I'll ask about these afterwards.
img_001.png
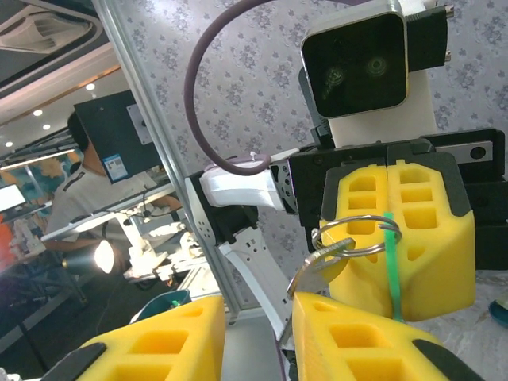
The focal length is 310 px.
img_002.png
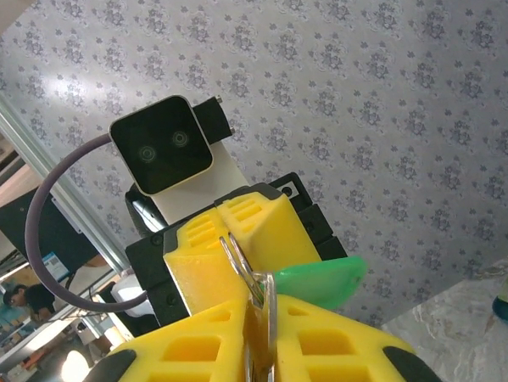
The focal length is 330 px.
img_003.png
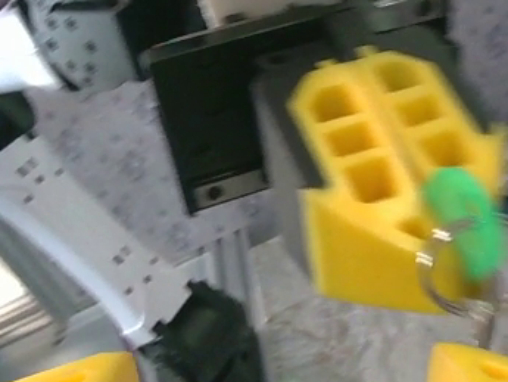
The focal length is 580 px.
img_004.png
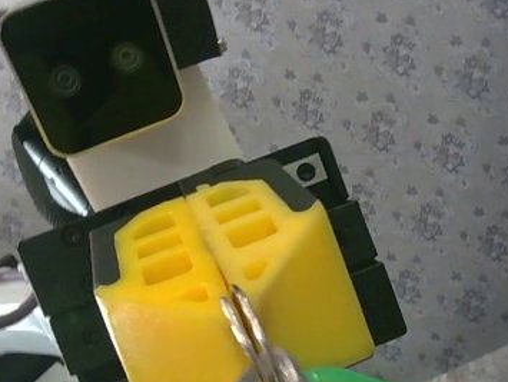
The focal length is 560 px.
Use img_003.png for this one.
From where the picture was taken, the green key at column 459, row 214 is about 112 mm away.
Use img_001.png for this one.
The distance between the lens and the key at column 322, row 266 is 100 mm.
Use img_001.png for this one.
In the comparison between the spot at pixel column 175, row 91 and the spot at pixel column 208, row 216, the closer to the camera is the spot at pixel column 208, row 216.
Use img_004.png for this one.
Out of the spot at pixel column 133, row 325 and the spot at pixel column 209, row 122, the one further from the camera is the spot at pixel column 209, row 122.
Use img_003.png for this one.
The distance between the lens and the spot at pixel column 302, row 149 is 133 mm.
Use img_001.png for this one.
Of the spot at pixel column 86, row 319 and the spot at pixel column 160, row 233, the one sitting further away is the spot at pixel column 86, row 319.
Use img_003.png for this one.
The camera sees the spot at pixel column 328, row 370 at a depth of 572 mm.
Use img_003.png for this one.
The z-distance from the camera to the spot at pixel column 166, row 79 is 157 mm.
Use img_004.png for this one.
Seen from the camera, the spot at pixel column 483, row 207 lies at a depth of 706 mm.
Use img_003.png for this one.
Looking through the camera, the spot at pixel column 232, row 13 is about 167 mm away.
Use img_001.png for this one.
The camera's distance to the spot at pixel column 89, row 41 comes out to 3772 mm.
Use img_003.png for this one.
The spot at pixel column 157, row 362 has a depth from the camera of 504 mm.
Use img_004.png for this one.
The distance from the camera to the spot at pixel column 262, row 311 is 92 mm.
